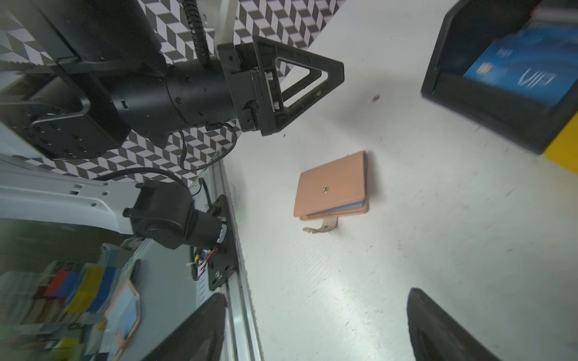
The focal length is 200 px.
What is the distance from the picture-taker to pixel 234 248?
353 mm

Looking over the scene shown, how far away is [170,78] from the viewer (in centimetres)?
17.4

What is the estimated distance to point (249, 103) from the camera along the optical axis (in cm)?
17.4

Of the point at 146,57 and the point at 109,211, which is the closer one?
the point at 146,57

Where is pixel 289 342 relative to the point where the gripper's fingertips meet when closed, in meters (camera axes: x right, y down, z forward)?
(-0.010, 0.115, 0.132)

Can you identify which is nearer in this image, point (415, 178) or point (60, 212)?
point (415, 178)

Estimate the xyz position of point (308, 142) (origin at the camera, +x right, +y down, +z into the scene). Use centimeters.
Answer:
(1.9, -6.9, 34.5)

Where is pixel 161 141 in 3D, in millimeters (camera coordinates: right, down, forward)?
(-144, -44, 214)

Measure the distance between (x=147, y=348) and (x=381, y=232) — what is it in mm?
500

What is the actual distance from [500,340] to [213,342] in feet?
0.602

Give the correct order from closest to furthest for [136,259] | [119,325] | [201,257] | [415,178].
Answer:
[415,178] < [201,257] < [119,325] < [136,259]

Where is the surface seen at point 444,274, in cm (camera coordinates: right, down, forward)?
(12.2, 6.9, 16.8)

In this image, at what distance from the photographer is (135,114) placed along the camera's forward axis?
0.601 ft

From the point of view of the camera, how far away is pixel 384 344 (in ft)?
0.569

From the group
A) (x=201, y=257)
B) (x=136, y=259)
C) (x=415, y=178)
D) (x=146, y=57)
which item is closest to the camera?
(x=146, y=57)

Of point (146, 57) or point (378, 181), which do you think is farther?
point (378, 181)

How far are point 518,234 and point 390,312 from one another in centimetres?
11.3

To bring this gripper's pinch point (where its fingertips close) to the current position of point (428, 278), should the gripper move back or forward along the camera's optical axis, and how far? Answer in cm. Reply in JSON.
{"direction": "forward", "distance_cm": 7.8}

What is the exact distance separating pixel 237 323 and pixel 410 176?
0.955 ft

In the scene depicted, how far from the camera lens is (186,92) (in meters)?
0.175

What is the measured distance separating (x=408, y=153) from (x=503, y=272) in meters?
0.126

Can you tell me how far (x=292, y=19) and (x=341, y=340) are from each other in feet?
2.022

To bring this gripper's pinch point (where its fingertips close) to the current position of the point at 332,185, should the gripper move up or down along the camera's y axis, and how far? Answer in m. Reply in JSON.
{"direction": "up", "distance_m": 0.050}

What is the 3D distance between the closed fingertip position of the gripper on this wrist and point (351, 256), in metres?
0.141

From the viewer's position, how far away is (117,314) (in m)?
0.525

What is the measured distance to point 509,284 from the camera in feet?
0.472

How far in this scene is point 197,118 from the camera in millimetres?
189
